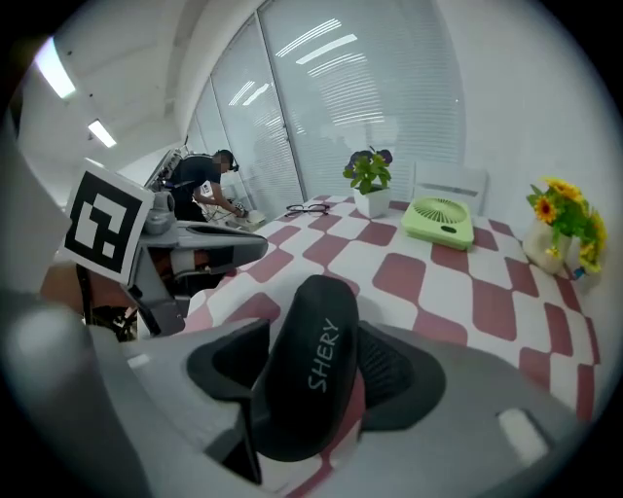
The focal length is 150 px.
- more distant of the surface at 263,183 / the case located at 312,374: surface at 263,183
- the surface at 322,161 observed depth (cm): 92.0
- depth at the surface at 311,286 (cm): 12.6
- viewer distance to the surface at 255,270 (cm): 25.7
- the surface at 215,309 distance from lens (cm): 19.7
